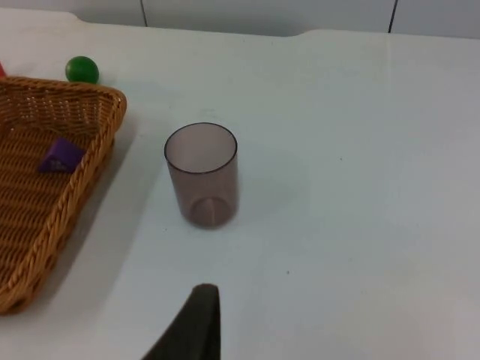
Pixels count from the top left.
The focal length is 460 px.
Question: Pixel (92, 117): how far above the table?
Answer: approx. 3.0cm

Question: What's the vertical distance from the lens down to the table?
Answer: approx. 38.7cm

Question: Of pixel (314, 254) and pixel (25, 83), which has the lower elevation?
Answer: pixel (314, 254)

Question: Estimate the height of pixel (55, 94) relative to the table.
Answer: approx. 5.4cm

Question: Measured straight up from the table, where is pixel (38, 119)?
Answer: approx. 2.1cm

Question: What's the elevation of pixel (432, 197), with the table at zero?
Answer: approx. 0.0cm

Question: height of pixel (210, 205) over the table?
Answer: approx. 5.0cm

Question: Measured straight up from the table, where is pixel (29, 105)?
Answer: approx. 3.6cm

